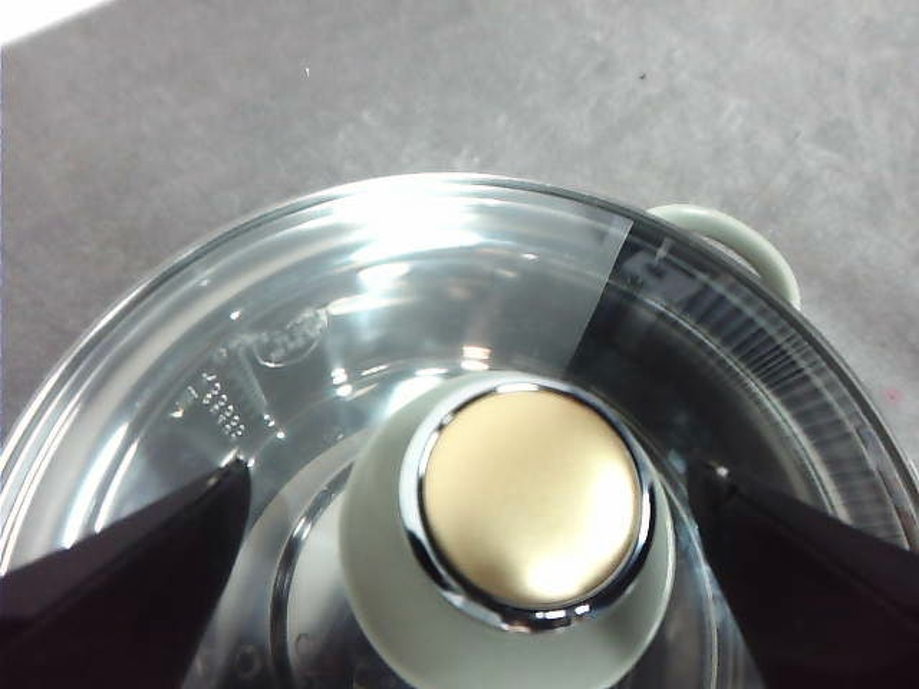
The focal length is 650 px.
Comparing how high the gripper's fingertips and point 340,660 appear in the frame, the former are higher.
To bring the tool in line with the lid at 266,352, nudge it left.
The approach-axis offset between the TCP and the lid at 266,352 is 8 centimeters.
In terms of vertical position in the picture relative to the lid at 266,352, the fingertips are further down.
